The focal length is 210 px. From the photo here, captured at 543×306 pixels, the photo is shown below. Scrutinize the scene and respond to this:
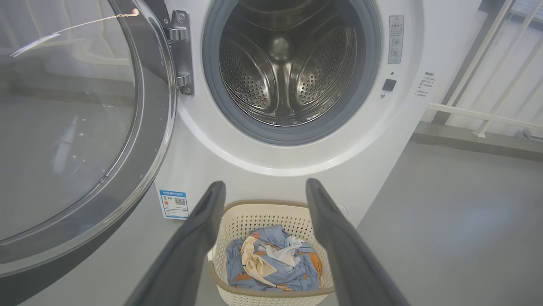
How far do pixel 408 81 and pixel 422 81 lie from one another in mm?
24

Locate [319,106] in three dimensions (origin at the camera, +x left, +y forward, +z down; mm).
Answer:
(-108, 460, -94)

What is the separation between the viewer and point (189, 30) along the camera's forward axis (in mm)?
337

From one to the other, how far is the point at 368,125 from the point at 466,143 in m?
1.350

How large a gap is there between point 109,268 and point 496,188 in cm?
156.9

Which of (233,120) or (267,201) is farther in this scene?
(267,201)

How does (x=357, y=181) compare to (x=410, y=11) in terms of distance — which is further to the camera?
(x=357, y=181)

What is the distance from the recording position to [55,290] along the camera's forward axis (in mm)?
411

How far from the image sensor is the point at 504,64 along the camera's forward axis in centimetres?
109.7

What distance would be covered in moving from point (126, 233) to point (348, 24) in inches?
27.53

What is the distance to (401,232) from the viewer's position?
0.679 meters

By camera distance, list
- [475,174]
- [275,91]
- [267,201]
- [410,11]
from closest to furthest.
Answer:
[410,11]
[275,91]
[267,201]
[475,174]

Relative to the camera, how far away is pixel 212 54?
1.184 ft

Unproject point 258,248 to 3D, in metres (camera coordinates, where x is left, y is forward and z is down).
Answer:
(0.028, 0.503, 0.238)

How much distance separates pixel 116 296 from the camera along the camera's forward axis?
0.425 m

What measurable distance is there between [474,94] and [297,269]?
5.234 ft

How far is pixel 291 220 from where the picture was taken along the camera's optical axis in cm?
56.3

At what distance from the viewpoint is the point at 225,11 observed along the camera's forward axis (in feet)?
1.069

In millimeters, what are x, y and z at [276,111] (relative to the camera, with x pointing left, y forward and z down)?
(-14, 471, -85)

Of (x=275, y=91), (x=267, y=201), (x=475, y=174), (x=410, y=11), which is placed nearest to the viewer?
(x=410, y=11)

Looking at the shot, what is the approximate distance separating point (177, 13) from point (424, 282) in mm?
822

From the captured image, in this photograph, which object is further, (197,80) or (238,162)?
(238,162)

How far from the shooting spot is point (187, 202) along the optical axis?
0.543m
